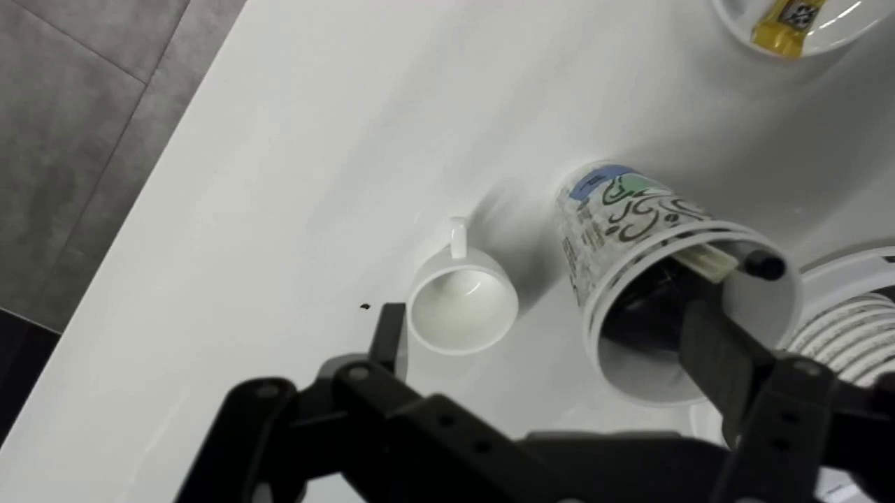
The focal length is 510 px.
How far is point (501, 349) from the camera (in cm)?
37.0
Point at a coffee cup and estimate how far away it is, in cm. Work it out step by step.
Pixel: (461, 307)
Edge pixels: (421, 267), (512, 326)
Apparent size = √((512 − 421)² + (326 − 267)²) = 108 px
Physical size ≈ 6.3 cm
Depth = focal length × physical size / apparent size = 510 × 6.3 / 108 = 29.8 cm
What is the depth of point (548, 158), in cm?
29.8
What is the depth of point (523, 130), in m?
0.29
